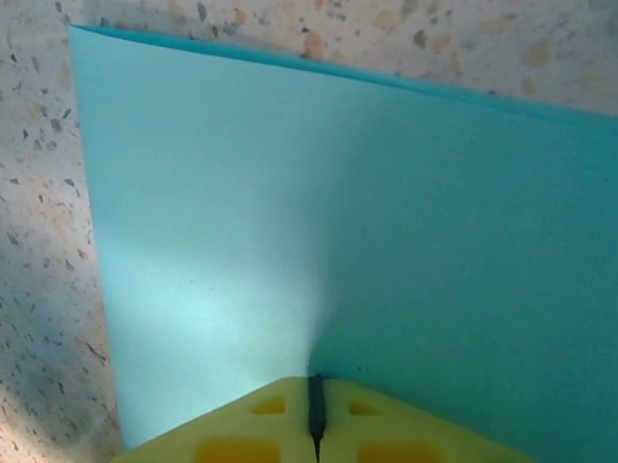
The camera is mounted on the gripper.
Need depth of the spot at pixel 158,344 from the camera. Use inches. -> 5 in
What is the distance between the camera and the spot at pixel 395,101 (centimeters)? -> 7 cm
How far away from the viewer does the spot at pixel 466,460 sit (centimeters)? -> 6 cm
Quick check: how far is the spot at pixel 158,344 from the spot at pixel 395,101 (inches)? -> 3 in
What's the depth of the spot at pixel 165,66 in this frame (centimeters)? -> 9 cm
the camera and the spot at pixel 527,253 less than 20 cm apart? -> yes
